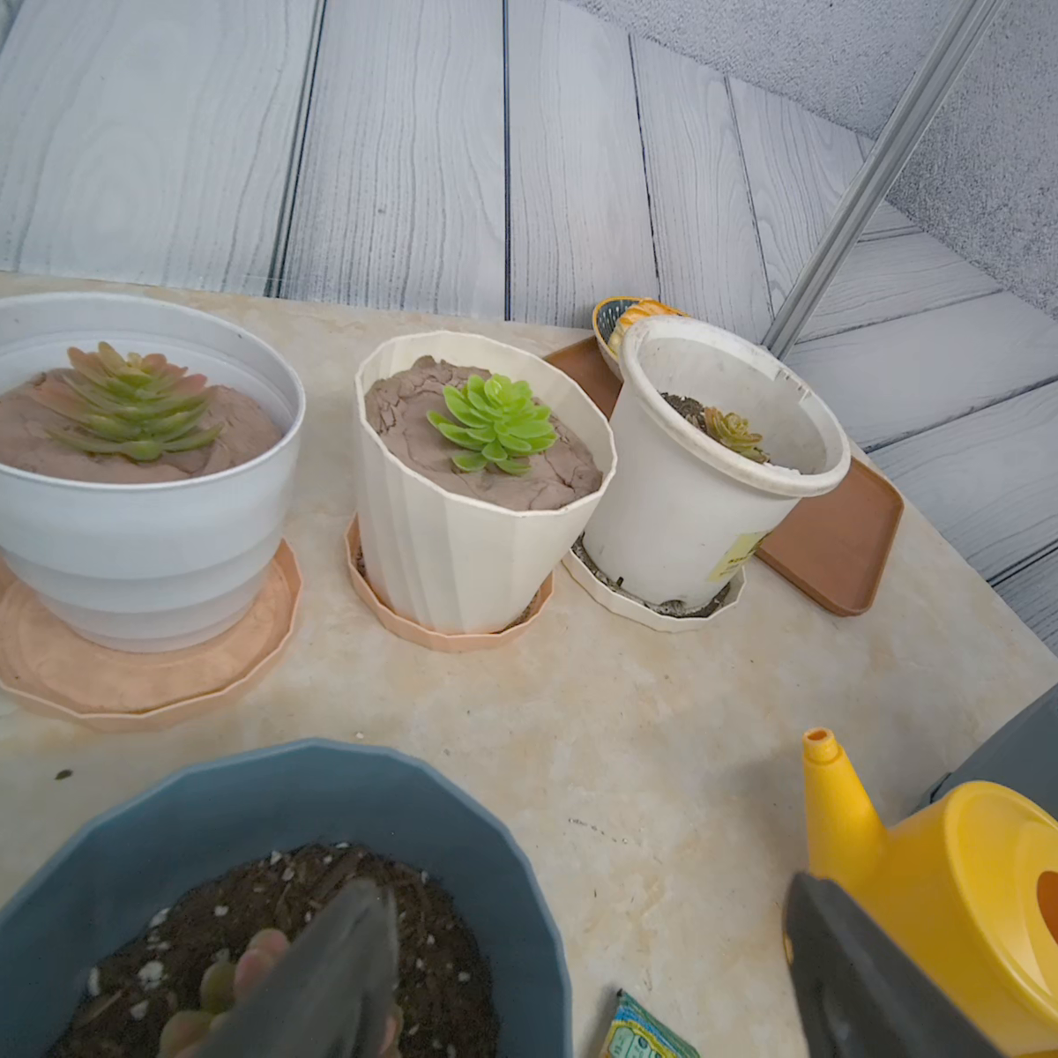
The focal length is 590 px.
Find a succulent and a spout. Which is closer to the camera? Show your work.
Succulent: at (133, 402), depth ≈ 24.2 cm
Spout: at (845, 828), depth ≈ 27.7 cm
Compare the depths: 24.2 < 27.7
Closer: succulent
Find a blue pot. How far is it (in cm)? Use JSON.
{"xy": [292, 795], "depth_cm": 18.7}
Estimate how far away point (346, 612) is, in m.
0.346
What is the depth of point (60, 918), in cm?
14.7
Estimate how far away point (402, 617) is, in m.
0.338
